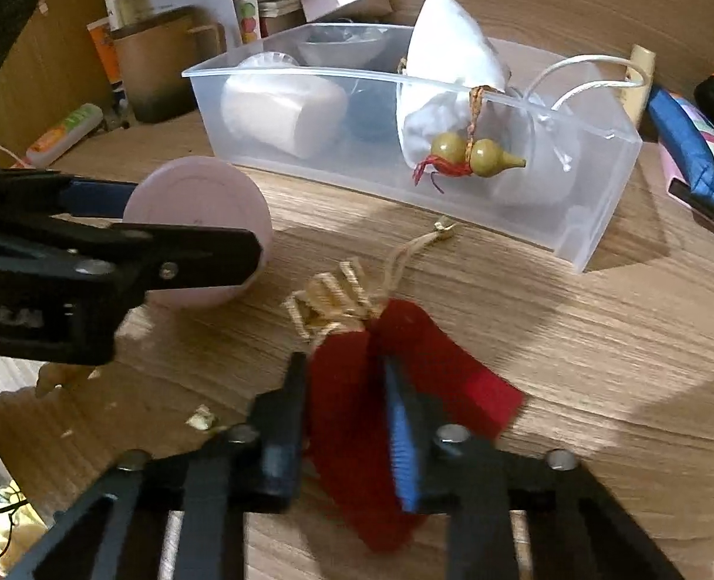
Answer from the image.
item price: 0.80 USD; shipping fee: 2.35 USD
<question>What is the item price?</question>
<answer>0.80 USD</answer>
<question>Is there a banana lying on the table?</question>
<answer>No, there is no banana on the table.</answer>
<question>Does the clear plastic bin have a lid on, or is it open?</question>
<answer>It is open.</answer>
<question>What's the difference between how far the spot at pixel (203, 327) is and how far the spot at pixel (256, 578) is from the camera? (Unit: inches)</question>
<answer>2.5</answer>
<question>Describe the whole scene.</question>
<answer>A black gripper reaches over a wood-grain table, with its jaws around a red pouch that has a gold trim. Another black gripper at the left is next to a pale pink round object. Behind them is a clear plastic bin holding white items, with a small gourd-shaped ornament hanging at its front and more clutter around it.</answer>
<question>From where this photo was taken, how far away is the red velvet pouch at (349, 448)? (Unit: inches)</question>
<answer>4.2</answer>
